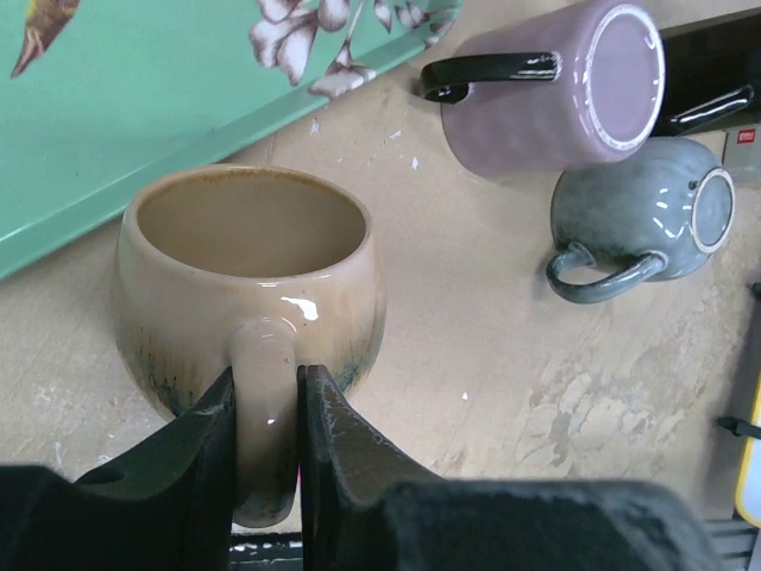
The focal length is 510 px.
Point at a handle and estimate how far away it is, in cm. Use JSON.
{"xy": [448, 76], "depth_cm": 26.1}
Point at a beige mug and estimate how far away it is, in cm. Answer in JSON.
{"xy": [252, 288], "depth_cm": 14.3}
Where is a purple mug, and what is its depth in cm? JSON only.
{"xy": [546, 88], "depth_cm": 24.9}
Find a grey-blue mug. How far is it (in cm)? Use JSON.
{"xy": [641, 207], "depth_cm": 31.4}
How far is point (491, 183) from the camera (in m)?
0.340
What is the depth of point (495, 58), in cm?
24.7
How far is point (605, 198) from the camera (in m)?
0.330
